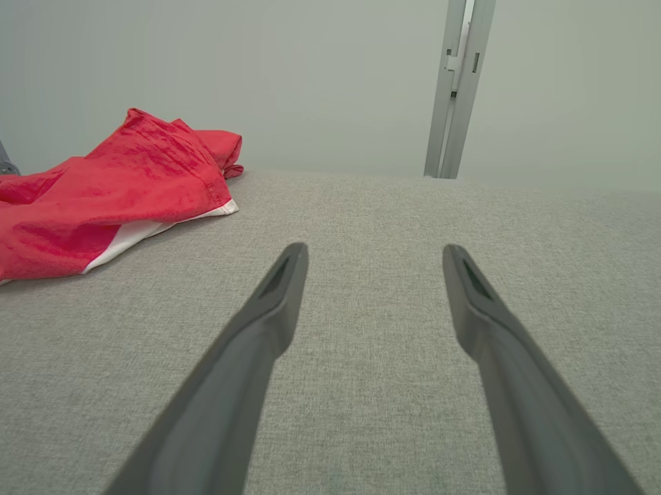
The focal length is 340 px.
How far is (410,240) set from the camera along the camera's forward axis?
30.7 centimetres

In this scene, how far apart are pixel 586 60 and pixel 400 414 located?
75.5 cm

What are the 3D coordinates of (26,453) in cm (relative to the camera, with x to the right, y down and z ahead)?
(-15.6, 10.6, 18.1)

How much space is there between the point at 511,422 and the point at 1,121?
3.606 ft

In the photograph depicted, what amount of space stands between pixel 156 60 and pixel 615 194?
0.832m

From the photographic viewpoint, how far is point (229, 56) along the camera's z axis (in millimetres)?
657

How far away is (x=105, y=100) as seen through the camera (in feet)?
2.397

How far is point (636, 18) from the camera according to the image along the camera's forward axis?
1.733 feet

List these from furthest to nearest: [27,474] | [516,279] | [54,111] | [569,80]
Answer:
[54,111] → [569,80] → [516,279] → [27,474]

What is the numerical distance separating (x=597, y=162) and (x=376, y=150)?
1.651ft

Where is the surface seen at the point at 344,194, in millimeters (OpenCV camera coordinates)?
(17, -62, 392)

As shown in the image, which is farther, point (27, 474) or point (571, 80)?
point (571, 80)

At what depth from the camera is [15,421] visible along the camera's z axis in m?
0.193

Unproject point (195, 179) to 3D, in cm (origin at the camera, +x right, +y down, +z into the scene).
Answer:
(-13.1, -6.7, 33.9)

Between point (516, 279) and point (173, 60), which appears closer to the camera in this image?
point (516, 279)

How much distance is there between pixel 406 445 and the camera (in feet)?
0.568

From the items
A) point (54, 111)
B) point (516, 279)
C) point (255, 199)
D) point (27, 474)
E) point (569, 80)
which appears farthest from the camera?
point (54, 111)

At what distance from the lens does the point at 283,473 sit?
0.168m

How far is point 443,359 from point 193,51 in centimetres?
72.4

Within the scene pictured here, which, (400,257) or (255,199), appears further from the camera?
(255,199)

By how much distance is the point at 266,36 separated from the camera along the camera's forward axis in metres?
0.631

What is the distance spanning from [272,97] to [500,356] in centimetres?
72.7

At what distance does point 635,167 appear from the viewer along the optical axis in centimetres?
68.2
